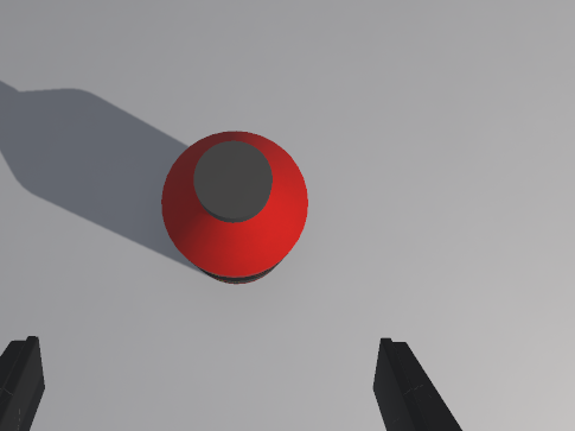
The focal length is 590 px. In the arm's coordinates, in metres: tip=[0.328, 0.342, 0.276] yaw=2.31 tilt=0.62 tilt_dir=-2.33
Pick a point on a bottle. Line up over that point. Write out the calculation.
Bottle: pixel (235, 198)
Going straight down, the gripper lands at: (231, 323)
Gap right in the picture ≈ 0.003 m
Gap up in the picture ≈ 0.051 m
Picture right, in the arm's axes = (cos(yaw), sin(yaw)) = (cos(2.31), sin(2.31)) = (-0.674, 0.739)
Picture up, in the arm's axes = (-sin(yaw), cos(yaw)) = (-0.739, -0.674)
Move = gap right · picture right + gap up · picture up = 0.003 · (-0.674, 0.739) + 0.051 · (-0.739, -0.674) = (-0.040, -0.032) m
Goal = tip + move = (0.328, 0.342) + (-0.040, -0.032) = (0.288, 0.310) m
Length of the move = √((-0.040)² + (-0.032)²) = 0.051 m
Lined up before the move (within 0.02 m)? 0.051 ≥ 0.02, so no
